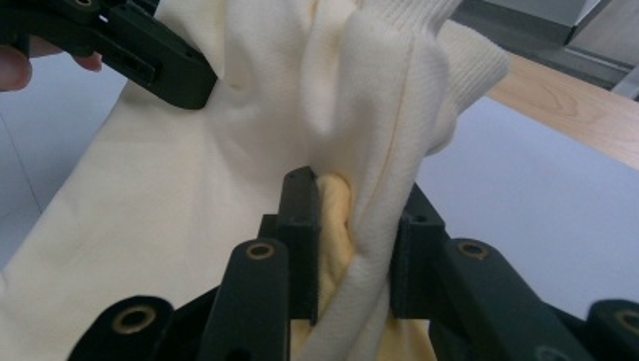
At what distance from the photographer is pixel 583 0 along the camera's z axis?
122.5cm

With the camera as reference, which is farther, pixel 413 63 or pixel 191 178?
pixel 191 178

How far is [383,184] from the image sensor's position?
2.95 inches

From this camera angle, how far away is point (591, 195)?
0.702 feet

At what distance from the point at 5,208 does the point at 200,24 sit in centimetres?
23.2

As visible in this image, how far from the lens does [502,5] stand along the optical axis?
1360 mm

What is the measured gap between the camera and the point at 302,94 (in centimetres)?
8.9

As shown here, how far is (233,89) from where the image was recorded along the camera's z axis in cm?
11.1

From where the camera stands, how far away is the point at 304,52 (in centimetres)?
8.9

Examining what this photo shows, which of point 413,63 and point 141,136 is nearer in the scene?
point 413,63

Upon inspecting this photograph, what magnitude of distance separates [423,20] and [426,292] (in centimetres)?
6.2

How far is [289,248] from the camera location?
75 mm

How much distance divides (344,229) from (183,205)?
6.8 cm

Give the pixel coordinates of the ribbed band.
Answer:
(410, 13)

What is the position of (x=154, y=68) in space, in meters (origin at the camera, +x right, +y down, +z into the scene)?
(-0.050, -0.034, 0.103)

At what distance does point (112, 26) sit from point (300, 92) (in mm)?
80

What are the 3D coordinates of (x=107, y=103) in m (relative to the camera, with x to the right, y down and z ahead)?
(-0.185, -0.067, 0.299)

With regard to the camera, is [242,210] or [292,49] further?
[242,210]
